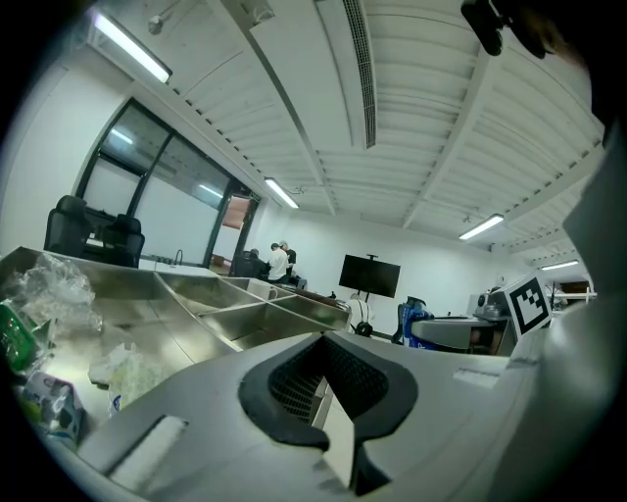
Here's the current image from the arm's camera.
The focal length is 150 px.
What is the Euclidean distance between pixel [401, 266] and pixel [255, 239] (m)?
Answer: Around 3.38 m.
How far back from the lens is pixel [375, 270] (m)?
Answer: Around 2.86 m.
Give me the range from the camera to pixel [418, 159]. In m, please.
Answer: Around 1.44 m.
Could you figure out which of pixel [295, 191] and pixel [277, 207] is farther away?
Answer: Pixel [277, 207].
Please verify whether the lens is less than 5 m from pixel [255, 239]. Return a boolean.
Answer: True
